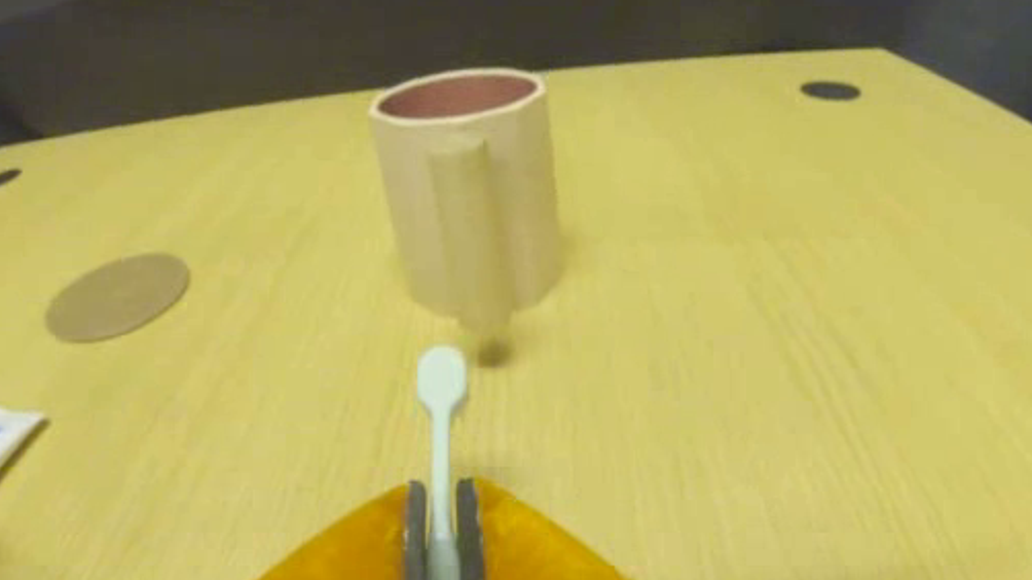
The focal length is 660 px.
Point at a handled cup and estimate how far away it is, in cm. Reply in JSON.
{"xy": [469, 190], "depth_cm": 24.1}
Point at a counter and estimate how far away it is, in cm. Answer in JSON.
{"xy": [880, 371], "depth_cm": 21.5}
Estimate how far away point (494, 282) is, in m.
0.257
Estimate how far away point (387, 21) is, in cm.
64.0
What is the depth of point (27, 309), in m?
0.353
